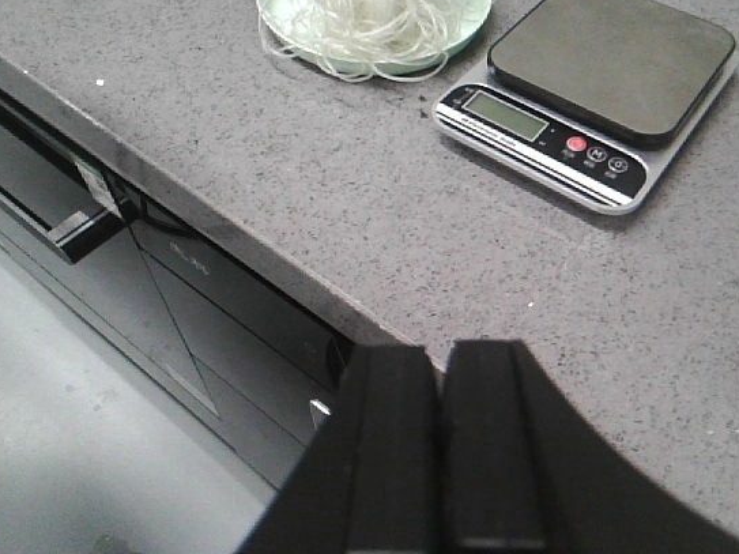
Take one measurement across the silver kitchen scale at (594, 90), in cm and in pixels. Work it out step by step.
Real span: about 14.1 cm
Opposite edges: (501, 37), (688, 135)
Span in pixels = sqrt((688 - 501)^2 + (135 - 37)^2) = 211 px
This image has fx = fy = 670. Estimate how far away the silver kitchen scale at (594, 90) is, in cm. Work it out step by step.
Depth = focal length * real span / span in pixels = 670 * 14.1 / 211 = 44.8 cm
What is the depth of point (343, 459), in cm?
8.1
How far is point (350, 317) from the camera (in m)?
0.376
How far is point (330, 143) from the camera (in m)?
0.447
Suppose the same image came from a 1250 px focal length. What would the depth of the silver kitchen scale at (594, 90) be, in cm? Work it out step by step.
Depth = focal length * real span / span in pixels = 1250 * 14.1 / 211 = 83.5 cm
